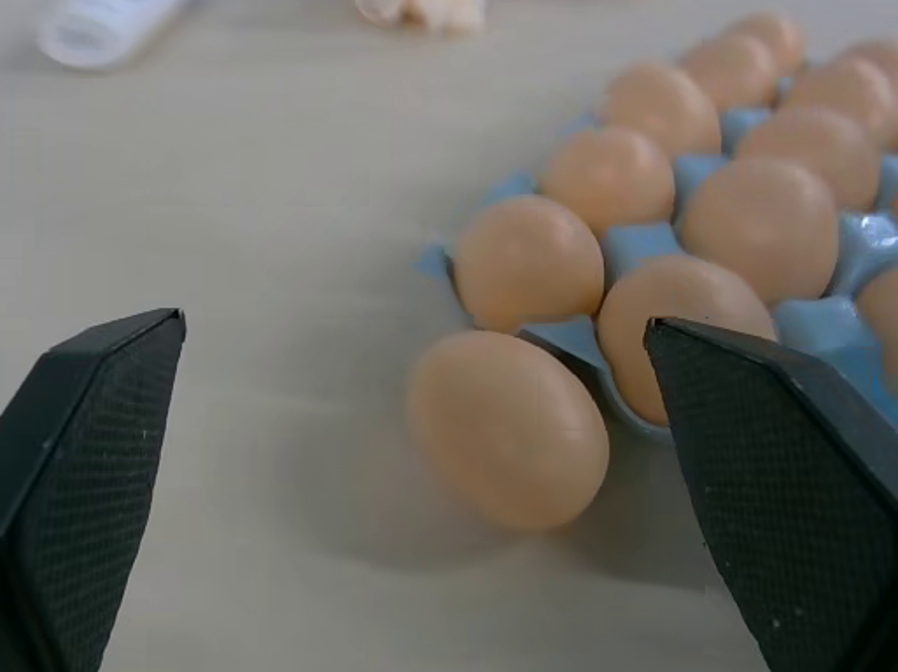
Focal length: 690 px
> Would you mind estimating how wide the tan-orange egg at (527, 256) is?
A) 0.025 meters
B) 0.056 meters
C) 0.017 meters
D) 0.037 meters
D) 0.037 meters
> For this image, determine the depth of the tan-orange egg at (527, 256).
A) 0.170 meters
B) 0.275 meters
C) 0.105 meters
A) 0.170 meters
